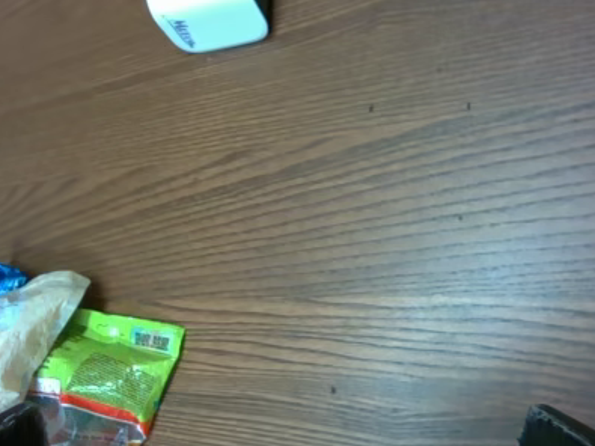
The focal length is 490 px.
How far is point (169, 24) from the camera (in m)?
0.39
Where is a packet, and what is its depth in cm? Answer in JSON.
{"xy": [98, 386], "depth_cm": 38.6}
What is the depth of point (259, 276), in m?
0.37
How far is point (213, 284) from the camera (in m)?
0.39
